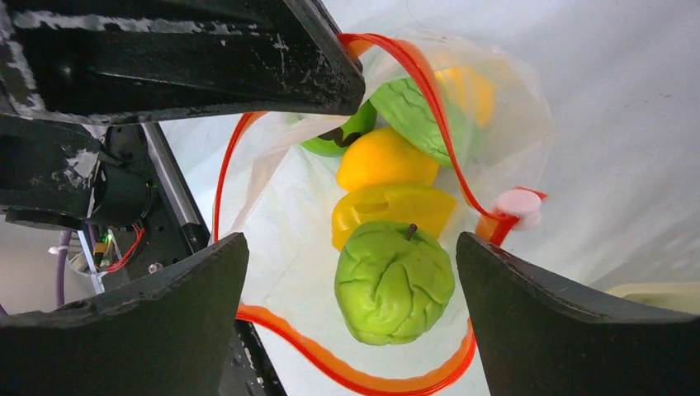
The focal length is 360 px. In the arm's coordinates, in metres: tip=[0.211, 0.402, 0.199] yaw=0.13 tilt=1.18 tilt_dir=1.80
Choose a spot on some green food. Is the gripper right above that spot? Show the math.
Green food: pixel (394, 276)
Spot straight below the gripper: (371, 253)
Offset right in the image ≈ 0.012 m
Offset up in the image ≈ -0.013 m
Image right, in the arm's axes = (cos(yaw), sin(yaw)) = (cos(0.13), sin(0.13)) = (0.992, 0.130)
Image up, in the arm's axes = (-sin(yaw), cos(yaw)) = (-0.130, 0.992)
Move = offset right × image right + offset up × image up = 0.012 × (0.992, 0.130) + (-0.013) × (-0.130, 0.992) = (0.014, -0.011) m
Target = tip + move = (0.211, 0.402) + (0.014, -0.011) = (0.225, 0.391) m
Distance to move = √(0.014² + (-0.011)²) = 0.018 m
Lined up (within 0.02 m)? 0.018 < 0.02, so yes
